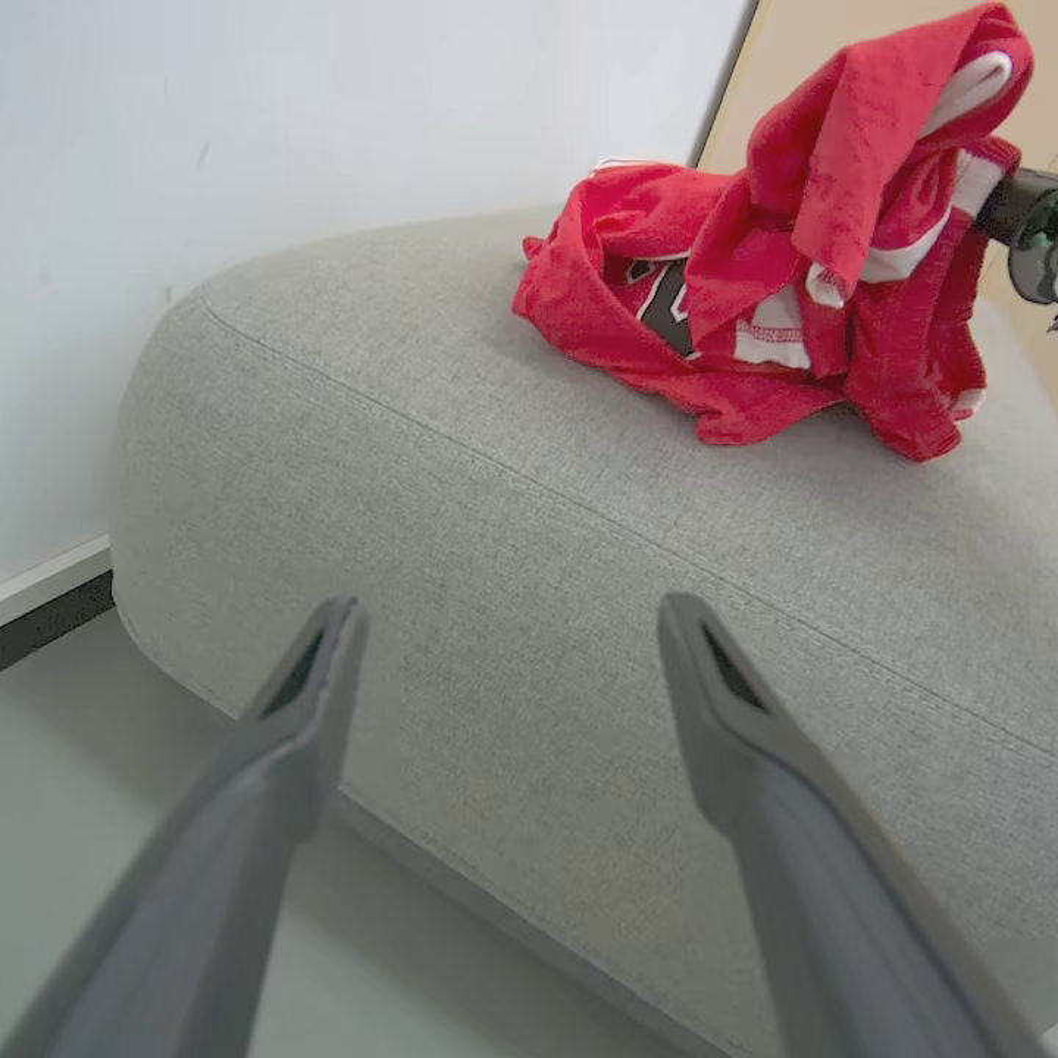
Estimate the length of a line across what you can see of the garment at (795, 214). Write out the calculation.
Actual size: about 17.7 cm
Edges: (579, 183), (987, 242)
Apparent size = sqrt((987 - 579)^2 + (242 - 183)^2) = 412 px
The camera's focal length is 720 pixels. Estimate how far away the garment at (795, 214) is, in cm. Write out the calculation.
Depth = focal length * actual size / apparent size = 720 * 17.7 / 412 = 30.9 cm
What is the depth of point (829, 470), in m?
0.33
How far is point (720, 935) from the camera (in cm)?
31.5
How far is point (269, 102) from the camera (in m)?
0.50
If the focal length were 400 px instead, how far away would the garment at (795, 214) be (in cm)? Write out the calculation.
Depth = focal length * actual size / apparent size = 400 * 17.7 / 412 = 17.2 cm
